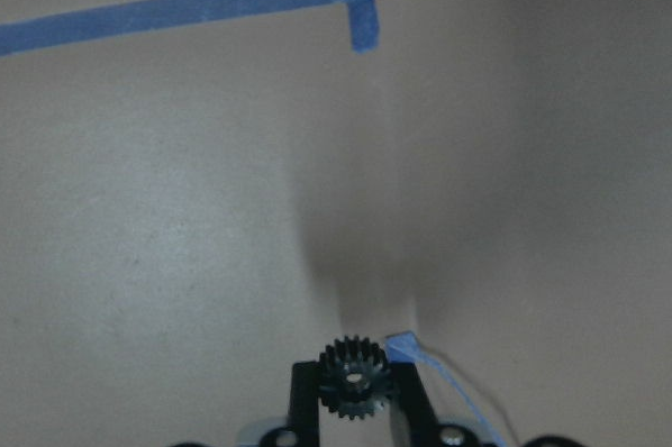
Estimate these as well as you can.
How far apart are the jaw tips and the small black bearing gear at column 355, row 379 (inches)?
0.4 inches.
